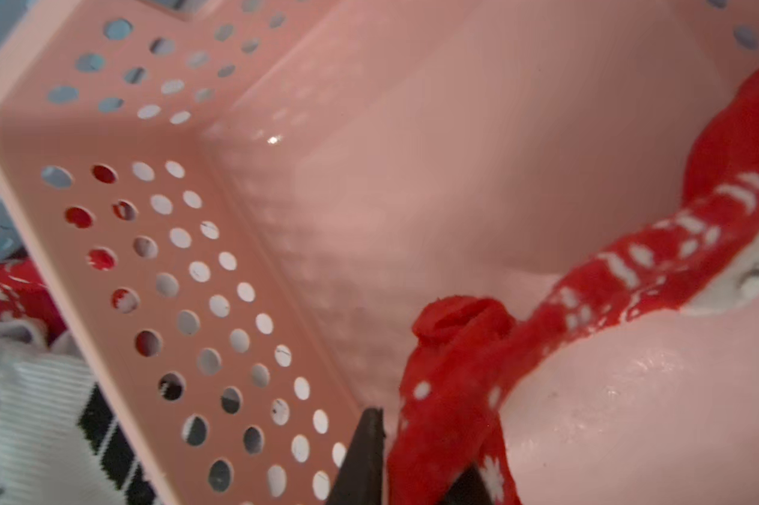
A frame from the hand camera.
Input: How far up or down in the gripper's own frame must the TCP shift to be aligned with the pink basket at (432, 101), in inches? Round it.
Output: Up 2 in.
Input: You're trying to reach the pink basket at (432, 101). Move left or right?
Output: Right.
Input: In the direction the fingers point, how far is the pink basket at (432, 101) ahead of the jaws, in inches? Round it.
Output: 4 in.
